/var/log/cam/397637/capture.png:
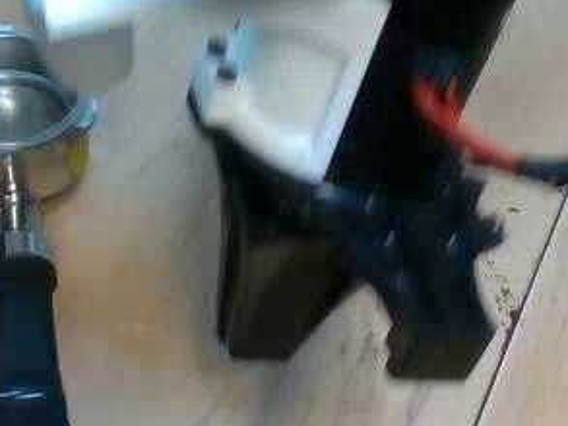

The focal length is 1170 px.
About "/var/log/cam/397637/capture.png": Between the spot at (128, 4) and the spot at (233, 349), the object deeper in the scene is the spot at (233, 349).
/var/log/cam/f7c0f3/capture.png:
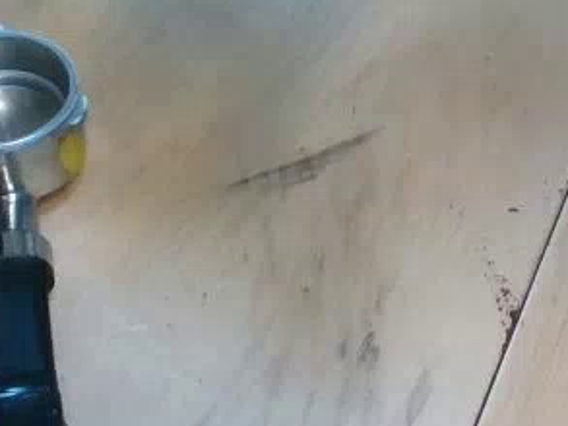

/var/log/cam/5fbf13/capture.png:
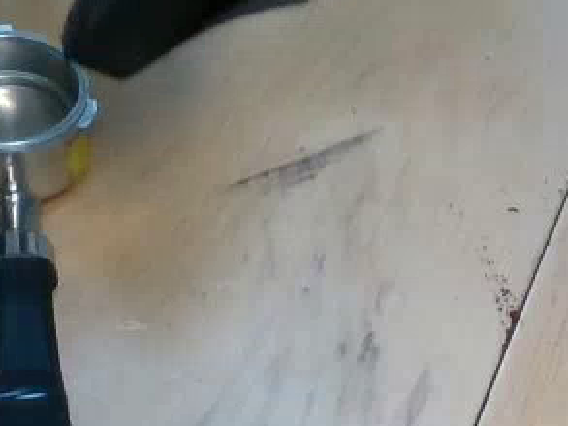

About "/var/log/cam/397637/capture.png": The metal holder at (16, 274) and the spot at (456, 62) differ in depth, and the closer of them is the spot at (456, 62).
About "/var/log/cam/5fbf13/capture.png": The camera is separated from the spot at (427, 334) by 418 mm.
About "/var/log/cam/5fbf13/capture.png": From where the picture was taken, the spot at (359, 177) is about 454 mm away.
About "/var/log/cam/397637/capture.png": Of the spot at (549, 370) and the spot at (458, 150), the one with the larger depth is the spot at (549, 370).
